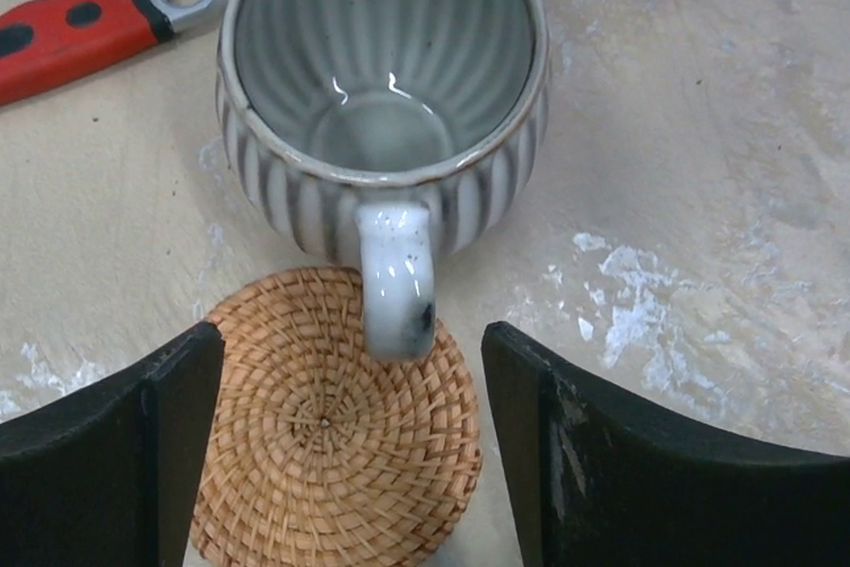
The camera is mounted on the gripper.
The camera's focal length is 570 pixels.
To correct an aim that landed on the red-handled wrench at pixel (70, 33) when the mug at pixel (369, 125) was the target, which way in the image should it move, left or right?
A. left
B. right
B
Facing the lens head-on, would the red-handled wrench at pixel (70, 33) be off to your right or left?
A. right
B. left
A
